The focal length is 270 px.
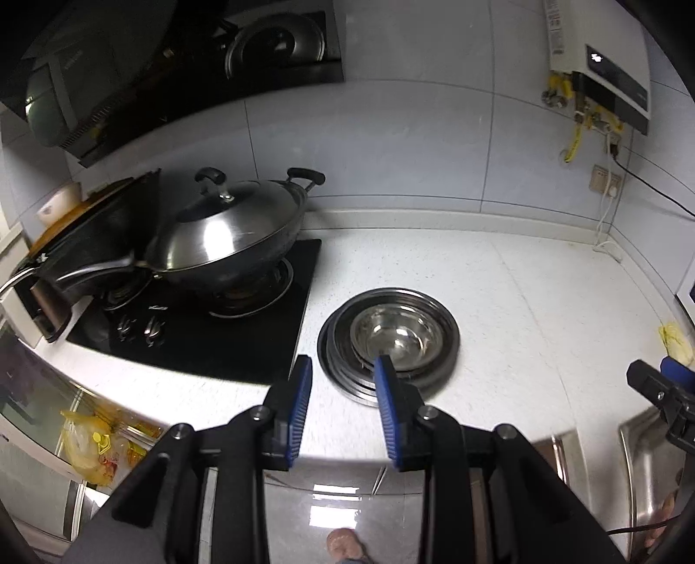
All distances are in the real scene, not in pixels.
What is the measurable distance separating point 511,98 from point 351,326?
0.555 meters

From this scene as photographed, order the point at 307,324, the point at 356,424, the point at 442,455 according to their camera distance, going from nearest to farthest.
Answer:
1. the point at 442,455
2. the point at 356,424
3. the point at 307,324

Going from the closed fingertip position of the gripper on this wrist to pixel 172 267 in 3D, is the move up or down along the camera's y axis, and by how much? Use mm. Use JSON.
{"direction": "up", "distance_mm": 68}

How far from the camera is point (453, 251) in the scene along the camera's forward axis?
52.5cm

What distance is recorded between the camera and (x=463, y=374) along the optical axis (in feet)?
1.033

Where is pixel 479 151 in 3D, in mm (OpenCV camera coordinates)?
(285, -296, 450)

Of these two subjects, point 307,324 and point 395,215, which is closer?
point 307,324

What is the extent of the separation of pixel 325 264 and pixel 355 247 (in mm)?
83

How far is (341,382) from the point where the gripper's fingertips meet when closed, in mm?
188

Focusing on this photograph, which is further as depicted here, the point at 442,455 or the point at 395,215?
the point at 395,215

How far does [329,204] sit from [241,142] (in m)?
0.251

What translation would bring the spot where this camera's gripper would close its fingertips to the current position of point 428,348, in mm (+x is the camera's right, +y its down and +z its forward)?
(108, 36, 192)

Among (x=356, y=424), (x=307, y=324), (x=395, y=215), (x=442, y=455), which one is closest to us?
(x=442, y=455)

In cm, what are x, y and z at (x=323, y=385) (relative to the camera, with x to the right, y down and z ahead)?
(-2.4, 11.1, 30.8)

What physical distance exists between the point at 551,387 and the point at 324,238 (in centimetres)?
52.2

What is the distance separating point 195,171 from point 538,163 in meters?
0.817

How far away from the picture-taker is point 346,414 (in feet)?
0.912

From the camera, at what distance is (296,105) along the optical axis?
432 mm

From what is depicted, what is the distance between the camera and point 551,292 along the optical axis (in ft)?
1.360

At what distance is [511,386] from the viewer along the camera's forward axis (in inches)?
11.39

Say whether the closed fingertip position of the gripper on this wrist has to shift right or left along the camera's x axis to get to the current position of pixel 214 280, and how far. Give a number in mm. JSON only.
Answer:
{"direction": "left", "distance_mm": 170}

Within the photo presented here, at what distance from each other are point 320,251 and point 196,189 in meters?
0.373

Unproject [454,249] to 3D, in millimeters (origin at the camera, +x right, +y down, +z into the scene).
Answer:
(237, -93, 530)

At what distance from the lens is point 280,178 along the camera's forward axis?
0.543 meters

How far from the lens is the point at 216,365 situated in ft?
1.095

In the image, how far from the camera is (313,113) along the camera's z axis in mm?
442

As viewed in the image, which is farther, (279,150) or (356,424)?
(279,150)
